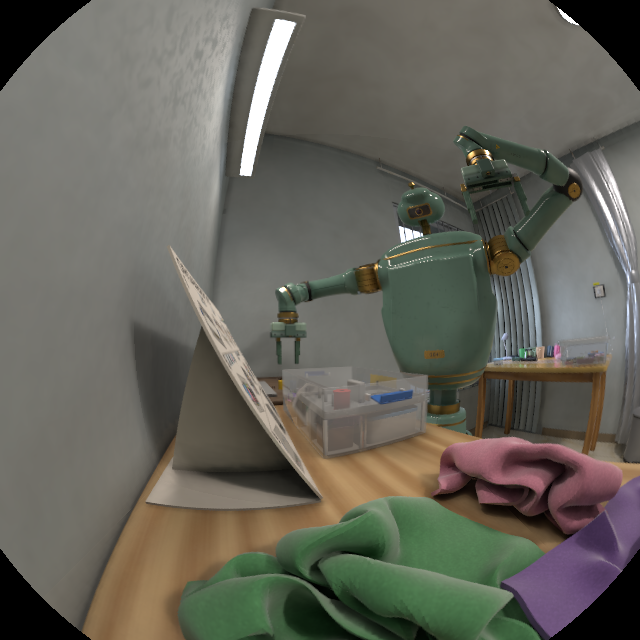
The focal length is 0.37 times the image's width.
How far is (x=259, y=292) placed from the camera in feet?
4.259

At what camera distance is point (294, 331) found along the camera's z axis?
28.37 inches

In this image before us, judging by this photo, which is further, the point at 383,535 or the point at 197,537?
the point at 197,537

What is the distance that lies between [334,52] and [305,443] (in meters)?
1.812

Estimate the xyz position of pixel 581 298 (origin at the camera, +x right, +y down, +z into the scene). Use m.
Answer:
(2.236, -0.184, 1.120)

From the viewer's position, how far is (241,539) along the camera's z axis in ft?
0.434

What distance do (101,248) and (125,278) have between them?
63 mm

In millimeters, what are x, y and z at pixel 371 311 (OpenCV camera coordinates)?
(341, -56, 1545)

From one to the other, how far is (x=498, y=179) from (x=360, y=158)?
177.5 cm

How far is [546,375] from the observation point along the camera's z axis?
1.008 metres

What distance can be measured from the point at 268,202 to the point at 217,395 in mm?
1417

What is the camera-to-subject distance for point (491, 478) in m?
0.142

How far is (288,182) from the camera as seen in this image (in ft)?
4.731

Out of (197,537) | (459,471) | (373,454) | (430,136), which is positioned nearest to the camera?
(197,537)

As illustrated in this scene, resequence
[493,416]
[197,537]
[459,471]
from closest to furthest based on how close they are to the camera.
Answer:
[197,537], [459,471], [493,416]

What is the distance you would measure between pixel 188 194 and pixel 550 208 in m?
0.866

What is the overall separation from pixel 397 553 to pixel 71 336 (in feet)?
0.909

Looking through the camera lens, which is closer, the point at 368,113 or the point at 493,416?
the point at 368,113

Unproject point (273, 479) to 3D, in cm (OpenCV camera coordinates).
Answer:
(-5.7, 19.7, 24.3)

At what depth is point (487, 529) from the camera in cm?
10.8

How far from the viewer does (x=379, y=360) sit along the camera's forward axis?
5.005 ft

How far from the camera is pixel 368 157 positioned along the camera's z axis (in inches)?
68.42

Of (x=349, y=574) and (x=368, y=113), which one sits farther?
(x=368, y=113)
